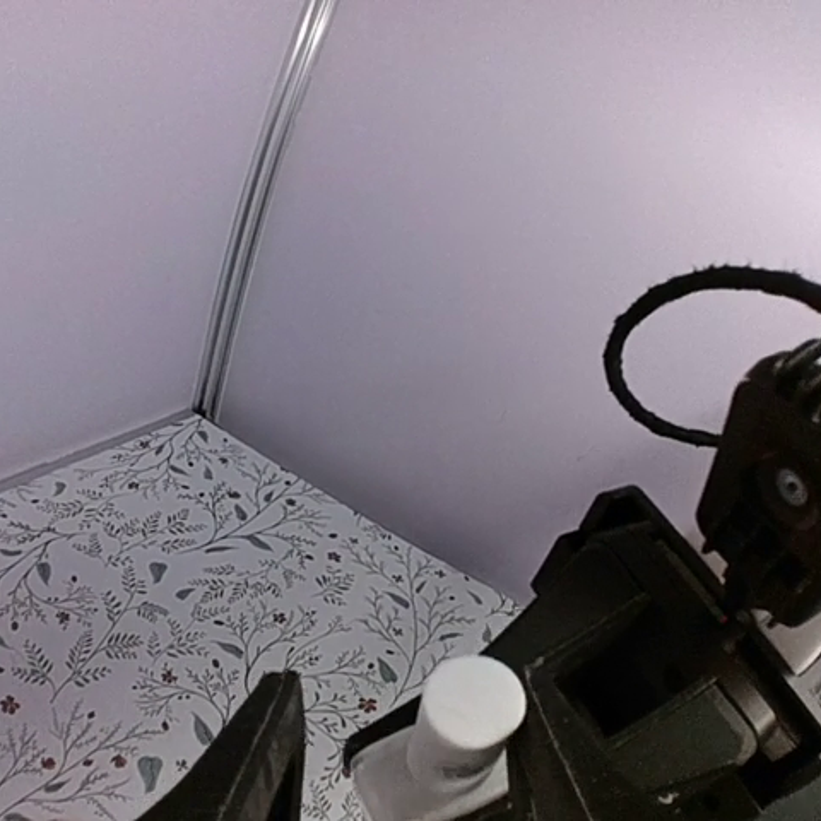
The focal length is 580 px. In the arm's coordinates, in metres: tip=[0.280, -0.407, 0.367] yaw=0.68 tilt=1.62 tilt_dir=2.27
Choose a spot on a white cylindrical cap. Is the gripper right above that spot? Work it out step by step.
White cylindrical cap: pixel (474, 700)
Going straight down, the gripper lands at: (375, 745)
Offset right in the image ≈ 0.005 m
Offset up in the image ≈ -0.011 m (measured in the arm's xy plane; from this camera angle, the point appears above the landing spot)
Image right, in the arm's axes = (cos(yaw), sin(yaw)) = (cos(0.68), sin(0.68)) = (0.778, 0.629)
Image up, in the arm's axes = (-sin(yaw), cos(yaw)) = (-0.629, 0.778)
Move = offset right · image right + offset up · image up = 0.005 · (0.778, 0.629) + (-0.011) · (-0.629, 0.778) = (0.011, -0.005) m
New position = tip + move = (0.280, -0.407) + (0.011, -0.005) = (0.291, -0.412) m
Distance to move = √(0.011² + (-0.005)²) = 0.012 m
Lined up (within 0.02 m)? 0.012 < 0.02, so yes
